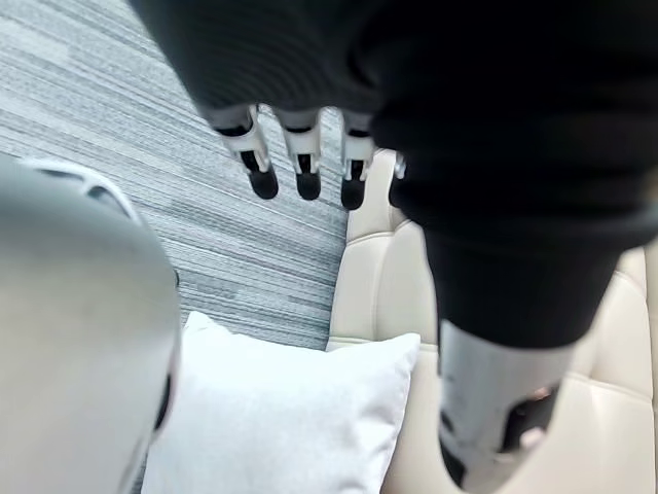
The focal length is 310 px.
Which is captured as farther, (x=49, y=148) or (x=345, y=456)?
(x=49, y=148)

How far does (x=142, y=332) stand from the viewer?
122 mm

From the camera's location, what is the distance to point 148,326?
12.5cm

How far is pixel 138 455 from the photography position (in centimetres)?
13.0

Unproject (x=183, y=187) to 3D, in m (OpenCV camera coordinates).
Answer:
(-0.252, -0.113, 0.509)

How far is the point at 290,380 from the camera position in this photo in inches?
13.64

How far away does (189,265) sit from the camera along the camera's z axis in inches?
19.51

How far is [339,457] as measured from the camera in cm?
29.3

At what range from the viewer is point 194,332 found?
0.465m

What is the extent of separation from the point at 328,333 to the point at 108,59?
0.584 metres

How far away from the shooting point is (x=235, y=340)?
1.399 ft

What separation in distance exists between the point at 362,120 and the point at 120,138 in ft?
1.666

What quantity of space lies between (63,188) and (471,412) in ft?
0.462

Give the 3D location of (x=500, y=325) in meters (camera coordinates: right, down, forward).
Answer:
(0.026, 0.011, 0.050)

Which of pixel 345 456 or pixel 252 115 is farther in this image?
pixel 345 456

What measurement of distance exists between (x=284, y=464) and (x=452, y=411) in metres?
0.305
